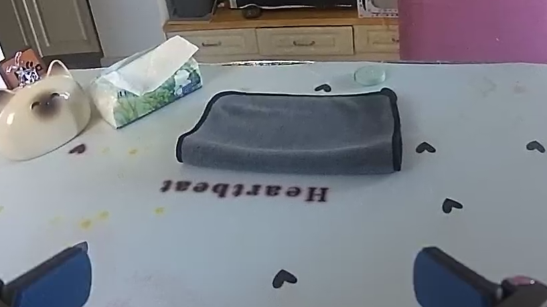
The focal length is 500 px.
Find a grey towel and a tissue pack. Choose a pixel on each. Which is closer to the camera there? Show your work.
Grey towel: pixel (273, 133), depth ≈ 70.3 cm
Tissue pack: pixel (146, 82), depth ≈ 79.3 cm
Depths: 70.3 < 79.3
Closer to the camera: grey towel
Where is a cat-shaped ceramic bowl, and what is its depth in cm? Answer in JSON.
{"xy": [35, 118], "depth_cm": 72.4}
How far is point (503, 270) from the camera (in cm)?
45.0
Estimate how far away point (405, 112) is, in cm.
71.7
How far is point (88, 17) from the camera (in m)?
2.667
